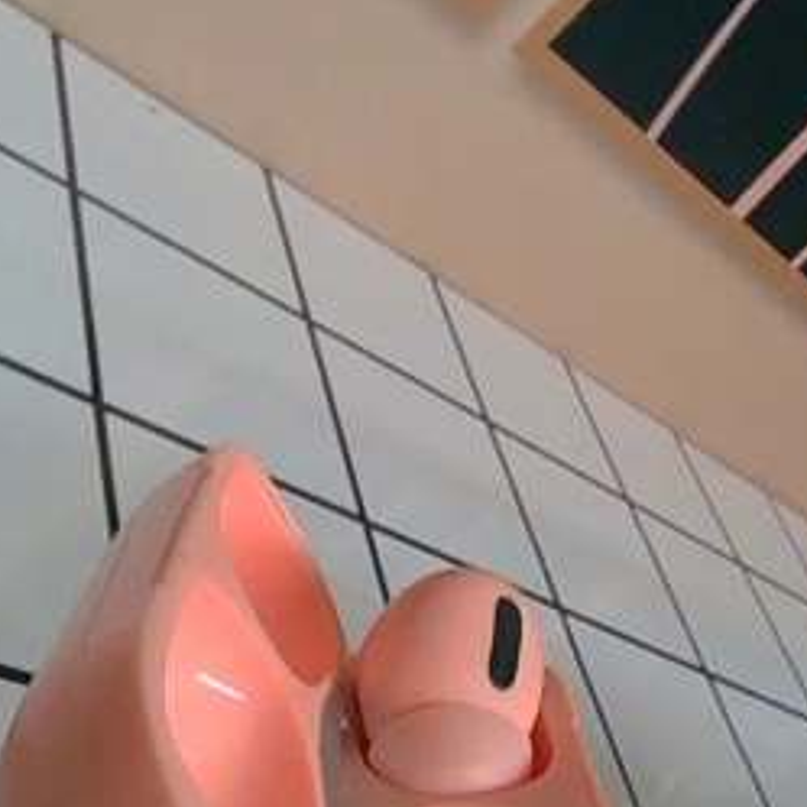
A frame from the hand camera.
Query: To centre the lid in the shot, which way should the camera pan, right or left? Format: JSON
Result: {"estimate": "left"}
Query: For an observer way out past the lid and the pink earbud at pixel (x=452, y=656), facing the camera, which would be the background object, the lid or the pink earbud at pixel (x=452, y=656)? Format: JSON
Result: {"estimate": "the lid"}
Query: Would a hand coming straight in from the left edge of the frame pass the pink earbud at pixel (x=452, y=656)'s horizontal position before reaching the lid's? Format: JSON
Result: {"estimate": "no"}
